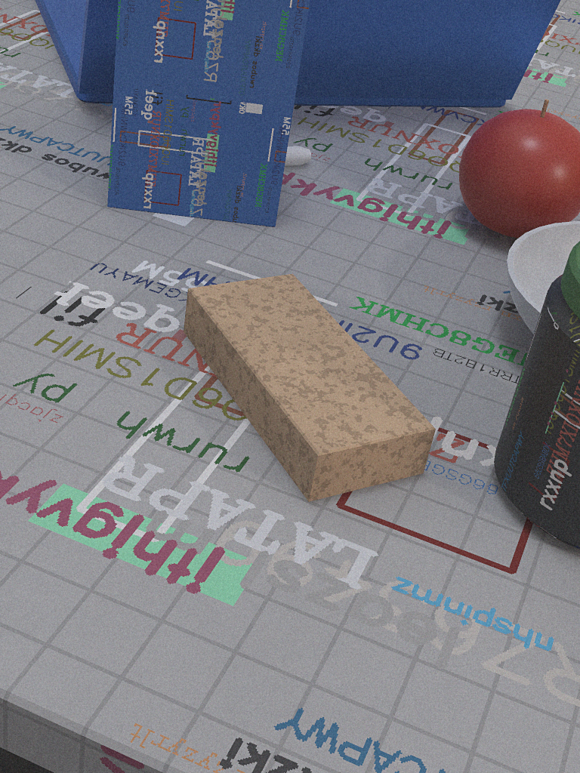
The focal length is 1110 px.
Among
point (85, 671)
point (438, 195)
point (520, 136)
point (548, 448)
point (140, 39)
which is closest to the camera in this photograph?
point (85, 671)

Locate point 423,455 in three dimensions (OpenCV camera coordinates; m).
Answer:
(0.056, 0.029, 0.469)

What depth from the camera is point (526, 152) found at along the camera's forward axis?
0.63 m

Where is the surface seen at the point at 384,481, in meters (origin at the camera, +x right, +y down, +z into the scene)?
(0.040, 0.040, 0.467)

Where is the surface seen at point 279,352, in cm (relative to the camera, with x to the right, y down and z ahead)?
(-0.5, -1.5, 49.0)

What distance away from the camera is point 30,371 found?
1.627ft

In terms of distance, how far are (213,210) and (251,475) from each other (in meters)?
0.22

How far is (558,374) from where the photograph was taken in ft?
1.38

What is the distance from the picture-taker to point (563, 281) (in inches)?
16.77

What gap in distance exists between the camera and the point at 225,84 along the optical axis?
0.59 m

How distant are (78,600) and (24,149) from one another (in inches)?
14.55

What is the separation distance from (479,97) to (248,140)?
0.29m

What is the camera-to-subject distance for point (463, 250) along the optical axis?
651 millimetres

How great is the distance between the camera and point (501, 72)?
32.37 inches

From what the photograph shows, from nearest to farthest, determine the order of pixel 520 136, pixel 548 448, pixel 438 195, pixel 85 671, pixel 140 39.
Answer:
pixel 85 671 → pixel 548 448 → pixel 140 39 → pixel 520 136 → pixel 438 195

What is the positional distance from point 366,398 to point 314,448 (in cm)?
4.4

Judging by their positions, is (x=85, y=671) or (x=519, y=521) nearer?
(x=85, y=671)

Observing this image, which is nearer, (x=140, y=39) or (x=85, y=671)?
(x=85, y=671)

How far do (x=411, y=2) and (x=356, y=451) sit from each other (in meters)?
0.42

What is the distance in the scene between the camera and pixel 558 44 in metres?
1.01

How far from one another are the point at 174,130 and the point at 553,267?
22.1cm

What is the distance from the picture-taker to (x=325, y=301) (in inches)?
22.90

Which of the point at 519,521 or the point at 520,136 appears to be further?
the point at 520,136
